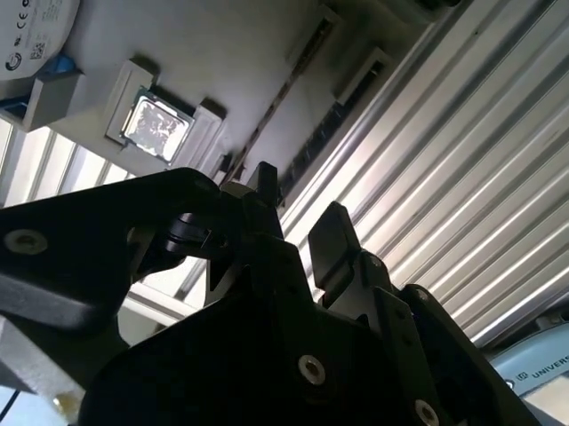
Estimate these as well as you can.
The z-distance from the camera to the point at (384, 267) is 12.1 cm.
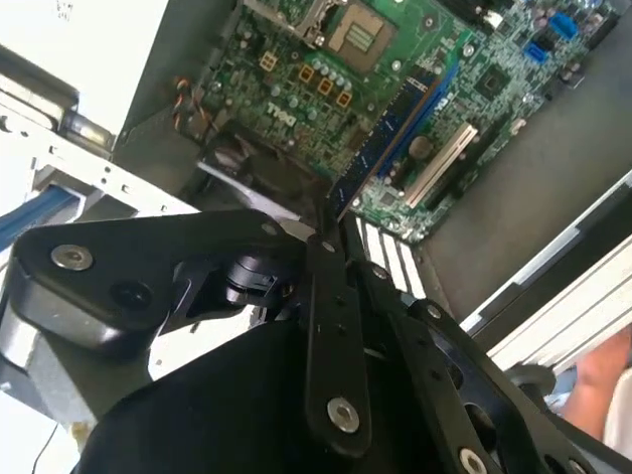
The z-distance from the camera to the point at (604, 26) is 29.8 cm.
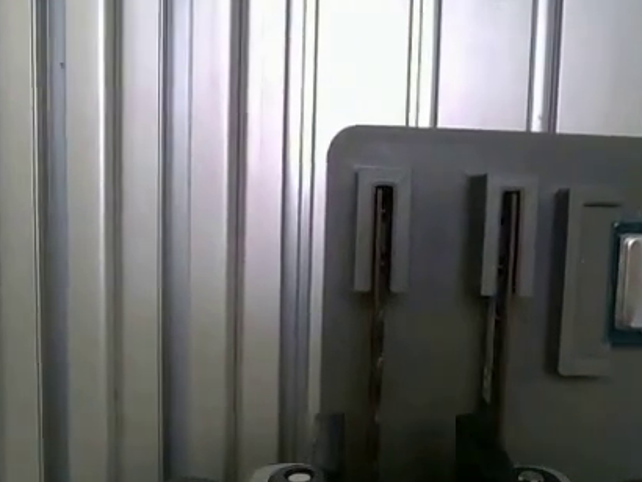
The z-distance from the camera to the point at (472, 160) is 18.9 cm.
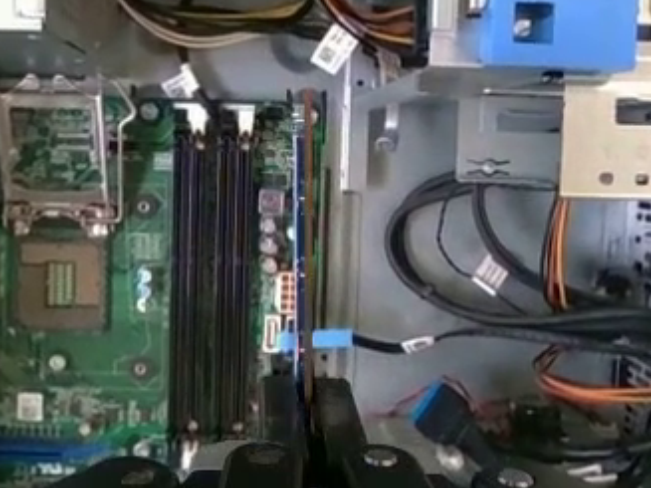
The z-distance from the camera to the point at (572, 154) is 22.2 cm.
